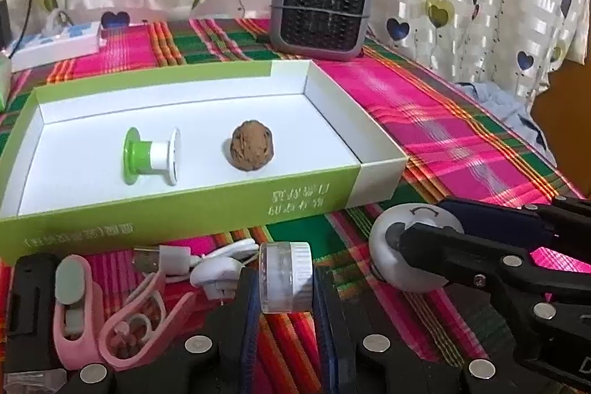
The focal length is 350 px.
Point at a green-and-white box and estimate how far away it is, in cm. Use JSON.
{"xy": [173, 209], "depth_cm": 15.7}
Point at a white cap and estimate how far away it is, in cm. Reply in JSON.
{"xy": [285, 278], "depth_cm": 11.4}
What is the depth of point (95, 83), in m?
0.23
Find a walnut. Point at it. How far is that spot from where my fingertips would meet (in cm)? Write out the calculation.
Where the fingertips would meet: pixel (283, 278), depth ≈ 13.1 cm
Walnut: pixel (252, 146), depth ≈ 21.1 cm
Forward = object depth − fingertip depth = 21.1 − 13.1 = 8.0 cm
Right of the fingertips ≈ -1.9 cm
Down from the fingertips ≈ -6.0 cm
Straight-line distance = √(forward² + right² + down²) = √(8.0² + (-1.9)² + (-6.0)²) = 10.2 cm
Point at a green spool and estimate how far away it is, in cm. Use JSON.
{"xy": [151, 156], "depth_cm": 18.8}
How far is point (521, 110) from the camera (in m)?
0.55
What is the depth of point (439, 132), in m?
0.31
